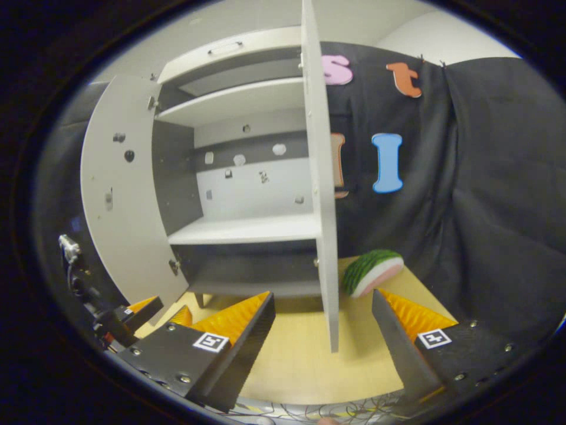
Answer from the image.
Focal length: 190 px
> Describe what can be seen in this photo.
A fisheye view shows a white cabinet with its doors open, standing on a light wooden surface in front of black fabric. Colourful letter shapes are on the fabric, and a green, white and pink plush-like object sits to the right of the cabinet. Dark gripper parts with orange ridged pads and printed square markers reach in from the bottom.
> At what distance from the camera does the spot at pixel (x=348, y=87) appear?
about 23.9 inches
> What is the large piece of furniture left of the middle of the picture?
A white cabinet
> Measure how much further back the spot at pixel (x=182, y=260) is relative to the spot at pixel (x=234, y=314).
about 18.6 inches
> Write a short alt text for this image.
Fisheye view of robot grippers in front of an open white cabinet, with colourful letters on a black cloth behind it.
> How far is the spot at pixel (x=293, y=138) from me, looking through this camera?
about 26.1 inches
> If you measured from the camera, would the spot at pixel (x=364, y=134) or the watermelon-slice toy at (x=372, y=271) be closer?
the watermelon-slice toy at (x=372, y=271)
